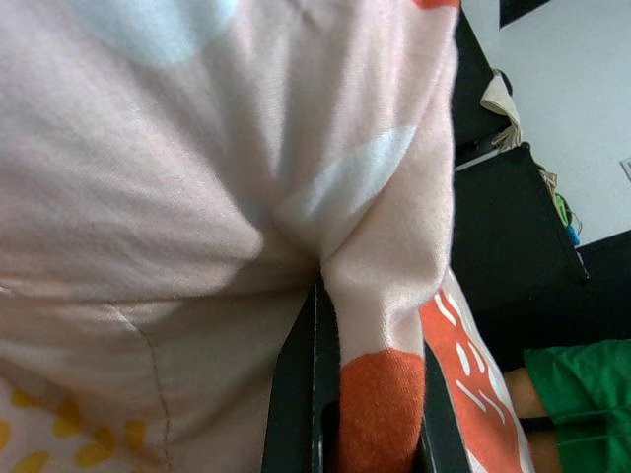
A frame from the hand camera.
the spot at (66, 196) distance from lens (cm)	6
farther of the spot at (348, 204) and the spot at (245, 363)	spot at (245, 363)
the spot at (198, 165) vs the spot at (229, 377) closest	spot at (198, 165)
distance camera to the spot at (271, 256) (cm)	8
